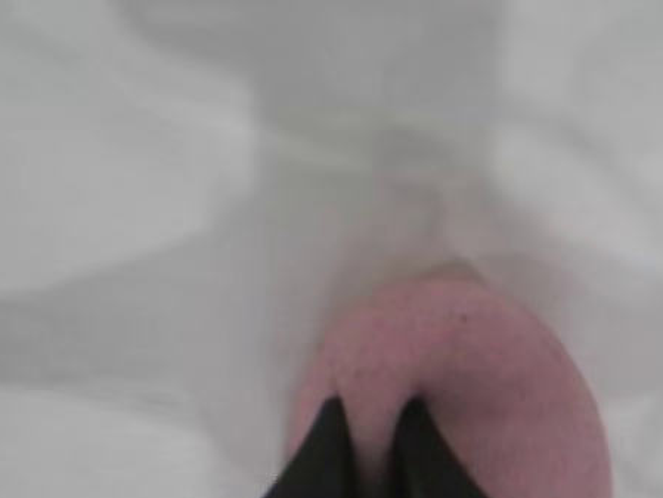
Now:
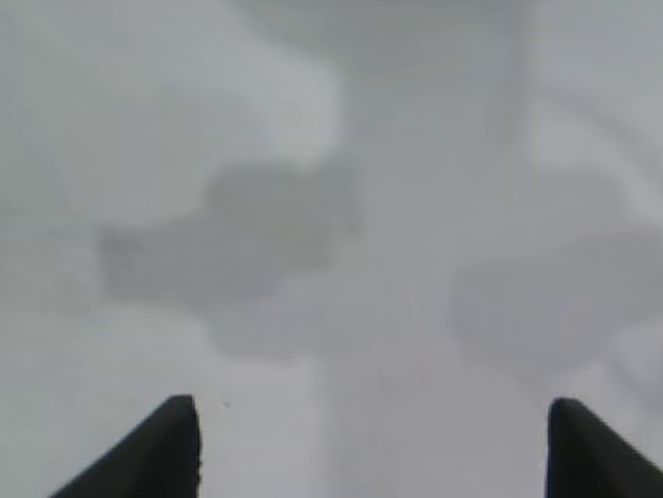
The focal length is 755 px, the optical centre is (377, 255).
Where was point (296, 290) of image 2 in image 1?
hidden
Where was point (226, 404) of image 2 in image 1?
out of view
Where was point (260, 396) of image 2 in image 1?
out of view
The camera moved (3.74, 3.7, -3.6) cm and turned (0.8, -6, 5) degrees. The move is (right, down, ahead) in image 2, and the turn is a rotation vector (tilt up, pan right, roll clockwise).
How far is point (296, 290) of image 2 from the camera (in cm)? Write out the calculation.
Match in image 1: hidden, so can't triangulate
Depth by eye ≈ 22.9 cm
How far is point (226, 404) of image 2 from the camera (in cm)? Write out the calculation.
Match in image 1: out of view, so can't triangulate
Depth by eye ≈ 24.1 cm
